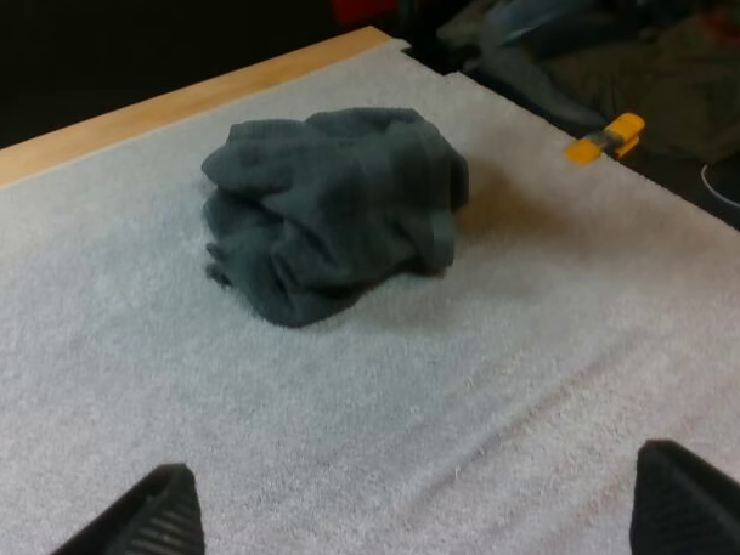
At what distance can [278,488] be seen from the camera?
1.318ft

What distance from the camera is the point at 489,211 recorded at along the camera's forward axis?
61.2 cm

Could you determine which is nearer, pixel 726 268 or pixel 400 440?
pixel 400 440

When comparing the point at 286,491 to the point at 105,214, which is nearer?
the point at 286,491

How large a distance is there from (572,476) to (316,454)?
0.150 metres

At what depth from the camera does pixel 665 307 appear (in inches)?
21.80

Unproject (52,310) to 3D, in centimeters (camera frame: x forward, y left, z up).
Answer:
(47.9, 20.2, -2.1)

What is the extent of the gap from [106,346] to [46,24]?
0.388 meters

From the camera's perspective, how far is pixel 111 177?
58.6 centimetres

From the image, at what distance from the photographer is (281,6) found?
82.9cm

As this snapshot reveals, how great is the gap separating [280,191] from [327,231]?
60 millimetres

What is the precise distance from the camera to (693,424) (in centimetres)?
47.1

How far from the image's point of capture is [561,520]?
41.0cm

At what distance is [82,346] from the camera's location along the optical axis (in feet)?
1.508

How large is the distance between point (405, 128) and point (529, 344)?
0.197 meters

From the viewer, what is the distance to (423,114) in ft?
2.361

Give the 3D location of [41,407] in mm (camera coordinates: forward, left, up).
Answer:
(423, 185, -73)

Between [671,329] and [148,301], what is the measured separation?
0.367m

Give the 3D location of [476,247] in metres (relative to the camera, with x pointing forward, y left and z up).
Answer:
(0.577, -0.084, 0.024)

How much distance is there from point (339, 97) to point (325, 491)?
1.388ft
